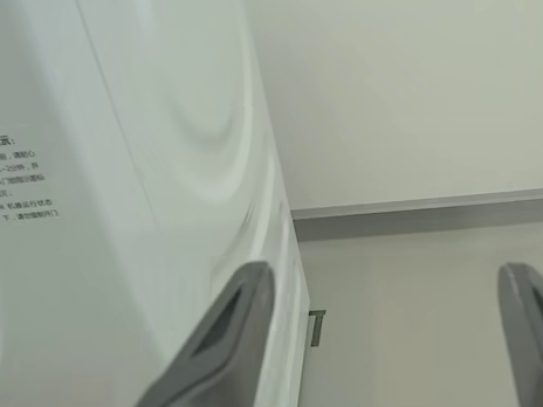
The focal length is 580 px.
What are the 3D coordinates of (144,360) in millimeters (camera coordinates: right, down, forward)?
(-79, 98, 366)

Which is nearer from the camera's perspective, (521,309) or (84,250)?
(521,309)

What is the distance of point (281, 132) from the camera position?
95.7 cm

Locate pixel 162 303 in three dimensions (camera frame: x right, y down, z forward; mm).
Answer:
(-69, 64, 377)

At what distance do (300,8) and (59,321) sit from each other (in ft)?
2.108

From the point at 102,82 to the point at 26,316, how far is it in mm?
143

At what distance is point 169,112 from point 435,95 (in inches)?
22.48

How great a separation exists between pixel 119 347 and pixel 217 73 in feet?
0.960

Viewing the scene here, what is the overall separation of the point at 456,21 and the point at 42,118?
2.274 feet

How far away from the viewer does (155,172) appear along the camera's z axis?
394mm

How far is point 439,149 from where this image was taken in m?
0.927

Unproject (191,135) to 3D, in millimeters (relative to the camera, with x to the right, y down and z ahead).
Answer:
(-60, -52, 472)

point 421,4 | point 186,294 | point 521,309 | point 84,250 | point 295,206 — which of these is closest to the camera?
point 521,309

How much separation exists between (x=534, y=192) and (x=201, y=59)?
651mm

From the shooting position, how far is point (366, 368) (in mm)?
786

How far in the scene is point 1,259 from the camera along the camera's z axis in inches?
13.43

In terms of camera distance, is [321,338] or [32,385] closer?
[32,385]

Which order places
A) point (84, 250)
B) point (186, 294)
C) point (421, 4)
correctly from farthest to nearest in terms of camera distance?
point (421, 4) > point (186, 294) > point (84, 250)

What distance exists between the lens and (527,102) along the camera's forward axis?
34.27 inches

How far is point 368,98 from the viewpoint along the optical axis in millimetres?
910

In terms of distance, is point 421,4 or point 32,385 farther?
point 421,4

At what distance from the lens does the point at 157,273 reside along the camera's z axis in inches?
14.83

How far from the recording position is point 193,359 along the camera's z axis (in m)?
0.090
